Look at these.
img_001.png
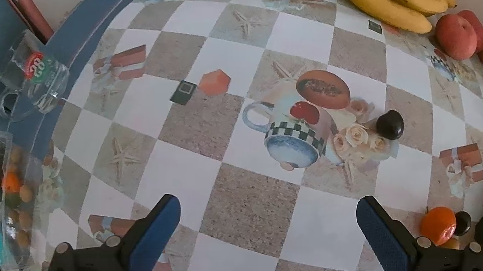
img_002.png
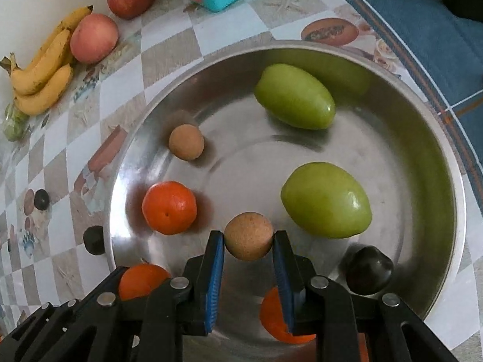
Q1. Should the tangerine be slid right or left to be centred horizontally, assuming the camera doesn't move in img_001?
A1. left

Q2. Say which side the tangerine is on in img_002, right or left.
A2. left

